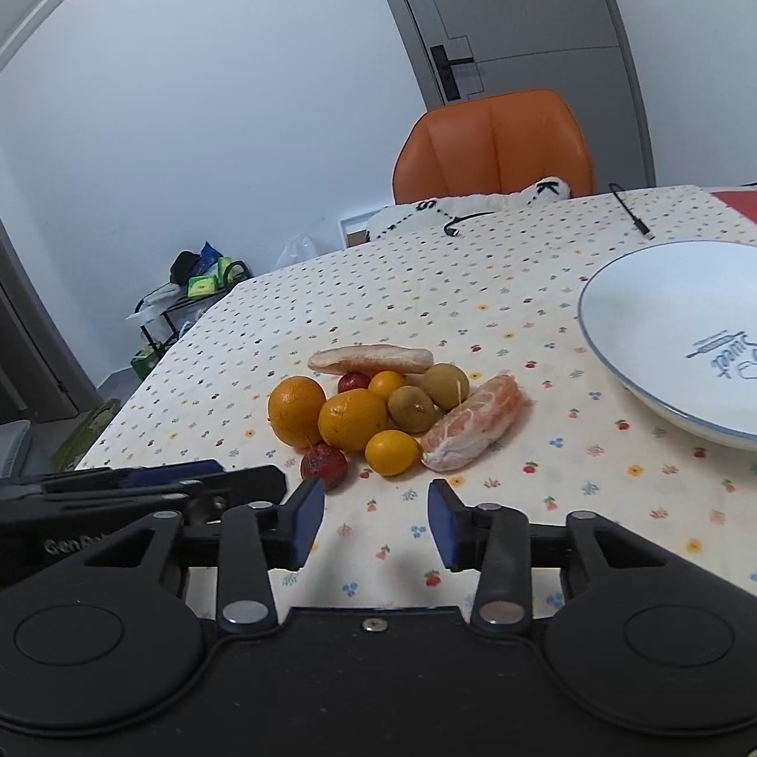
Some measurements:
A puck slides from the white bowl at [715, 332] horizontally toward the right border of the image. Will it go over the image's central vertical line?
no
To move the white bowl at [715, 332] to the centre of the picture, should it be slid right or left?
left
